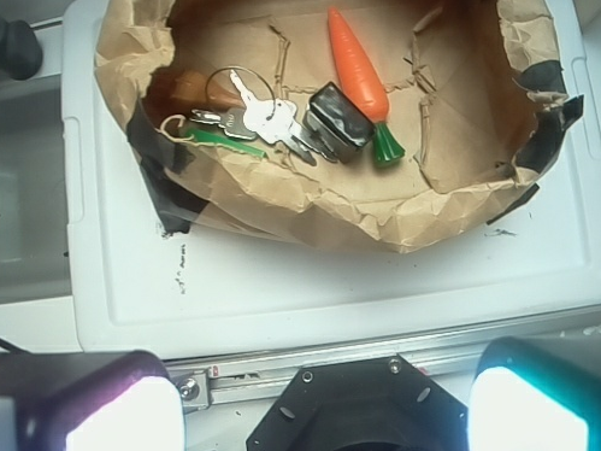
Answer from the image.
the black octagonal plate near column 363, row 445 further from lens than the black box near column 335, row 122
No
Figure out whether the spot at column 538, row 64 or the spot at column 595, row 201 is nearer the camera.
spot at column 538, row 64
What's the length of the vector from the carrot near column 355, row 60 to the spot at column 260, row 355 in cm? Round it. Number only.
23
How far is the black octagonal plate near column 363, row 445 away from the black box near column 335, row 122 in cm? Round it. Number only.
19
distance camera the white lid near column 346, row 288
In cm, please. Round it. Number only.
29
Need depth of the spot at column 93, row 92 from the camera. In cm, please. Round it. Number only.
32
